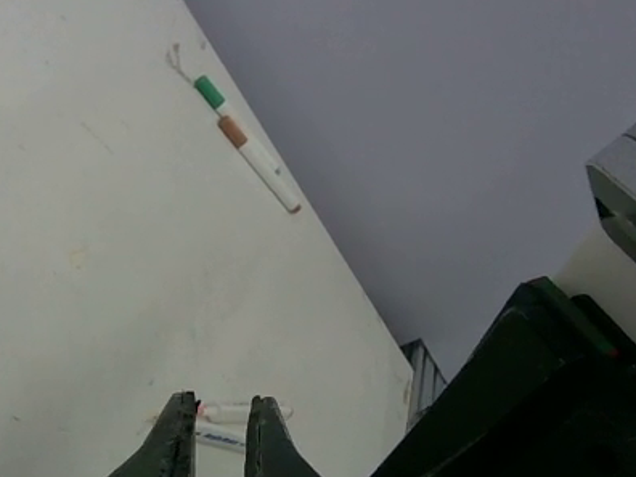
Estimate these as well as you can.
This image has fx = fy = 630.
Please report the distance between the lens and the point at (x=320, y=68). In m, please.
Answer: Close to 0.686 m.
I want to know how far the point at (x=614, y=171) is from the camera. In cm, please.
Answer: Depth: 13.9 cm.
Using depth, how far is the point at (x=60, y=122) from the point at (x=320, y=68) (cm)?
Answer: Around 34.7 cm, point to point.
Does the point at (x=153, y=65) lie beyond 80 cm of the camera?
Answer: Nope
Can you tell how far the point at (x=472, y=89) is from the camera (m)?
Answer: Approximately 0.667 m.
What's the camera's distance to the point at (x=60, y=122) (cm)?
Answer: Estimated at 40.0 cm.
